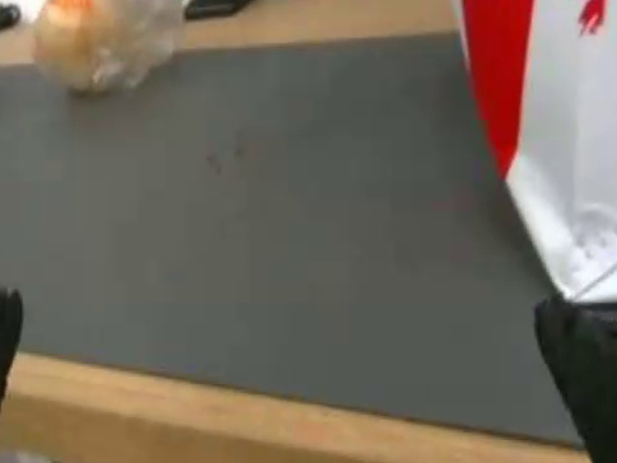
Q: I'd like the distance from the camera to the spot at pixel (x=60, y=10).
A: ~50.6cm
Q: Taking depth into account, what's the distance between the spot at pixel (x=606, y=29) and the spot at pixel (x=330, y=199)?
A: ~14.2cm
Q: Figure out the depth difference between the spot at pixel (x=5, y=141) and the closer spot at pixel (x=412, y=355)
A: ~24.4cm
Q: Depth estimate for the spot at pixel (x=606, y=29), please.
A: ~20.8cm
Q: How far would I have to move to get from the spot at pixel (x=328, y=359) to the spot at pixel (x=5, y=141) in a straight line?
A: ~35.1cm
Q: Of the spot at pixel (x=108, y=177) and the spot at pixel (x=330, y=199), which has the smaller depth?
A: The spot at pixel (x=330, y=199)
Q: i need the depth for the spot at pixel (x=328, y=359)
A: ~21.6cm
Q: Estimate the distance that separates the spot at pixel (x=412, y=355) and the spot at pixel (x=60, y=10).
A: ~41.4cm
